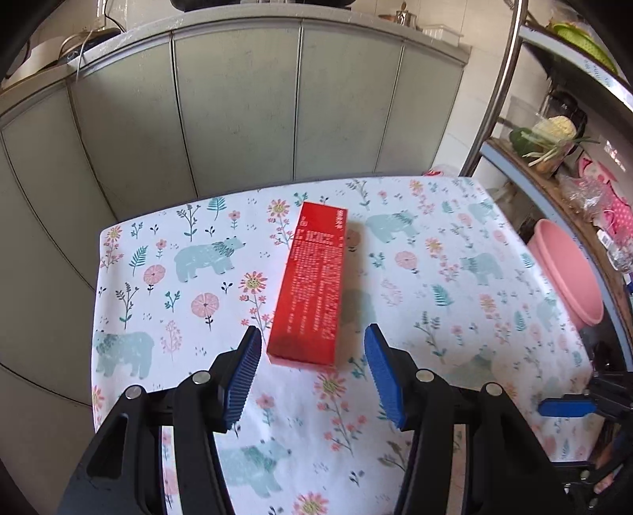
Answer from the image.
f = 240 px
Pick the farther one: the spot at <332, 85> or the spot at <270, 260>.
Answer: the spot at <332, 85>
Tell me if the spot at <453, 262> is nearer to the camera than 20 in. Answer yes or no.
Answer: yes
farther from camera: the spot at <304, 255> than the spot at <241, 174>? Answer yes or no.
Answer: no
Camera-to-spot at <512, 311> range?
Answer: about 7.6 in
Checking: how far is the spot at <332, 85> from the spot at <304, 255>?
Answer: about 32.2 in
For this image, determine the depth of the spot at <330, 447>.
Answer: about 4.8 in
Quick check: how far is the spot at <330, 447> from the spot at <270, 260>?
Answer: about 5.9 in
